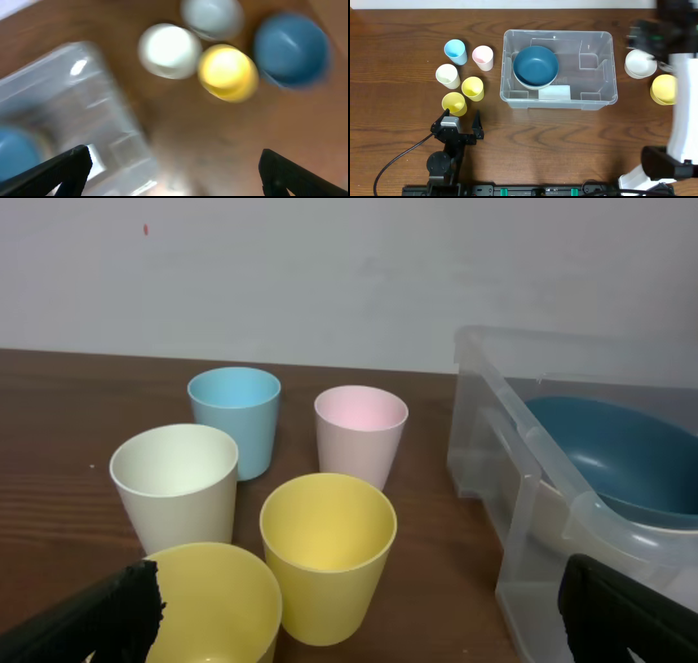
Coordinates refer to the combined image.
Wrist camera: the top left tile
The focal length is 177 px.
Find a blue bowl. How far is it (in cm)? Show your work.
Pixel: (290, 49)
Edge pixels: (291, 13), (291, 87)
Apparent span = 87 - 13 = 74 px
True span: about 17.8 cm
Depth = focal length * true span / apparent span = 177 * 17.8 / 74 = 42.6 cm
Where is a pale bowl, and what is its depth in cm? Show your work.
Pixel: (211, 16)
Edge pixels: (183, 20), (243, 20)
Apparent span = 243 - 183 = 60 px
True span: about 15.6 cm
Depth = focal length * true span / apparent span = 177 * 15.6 / 60 = 46.0 cm
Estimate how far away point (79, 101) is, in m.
0.42
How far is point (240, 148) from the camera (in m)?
0.43
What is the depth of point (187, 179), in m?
0.42
